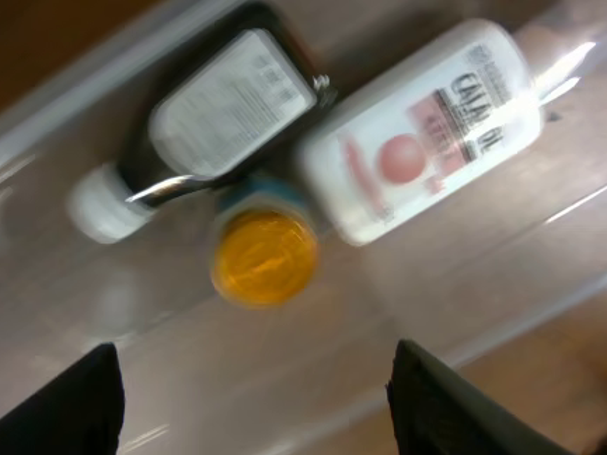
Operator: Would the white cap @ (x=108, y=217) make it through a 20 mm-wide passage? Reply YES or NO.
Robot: NO.
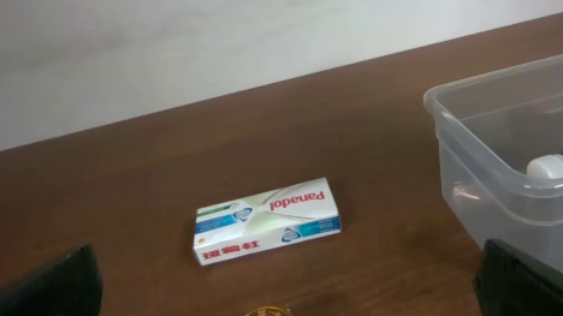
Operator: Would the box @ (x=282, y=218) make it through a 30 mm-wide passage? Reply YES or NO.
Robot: NO.
